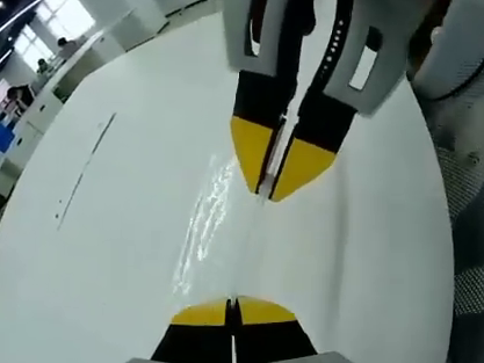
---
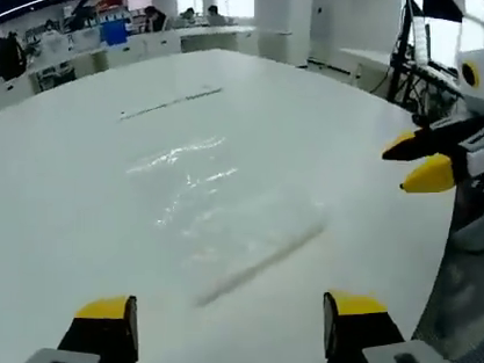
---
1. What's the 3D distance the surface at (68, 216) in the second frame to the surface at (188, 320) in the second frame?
199mm
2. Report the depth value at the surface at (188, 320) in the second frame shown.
172mm
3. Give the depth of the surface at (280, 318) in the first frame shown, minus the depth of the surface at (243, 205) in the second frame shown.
-200mm
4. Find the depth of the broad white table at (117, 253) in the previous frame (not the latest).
283mm
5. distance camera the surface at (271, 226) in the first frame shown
229mm
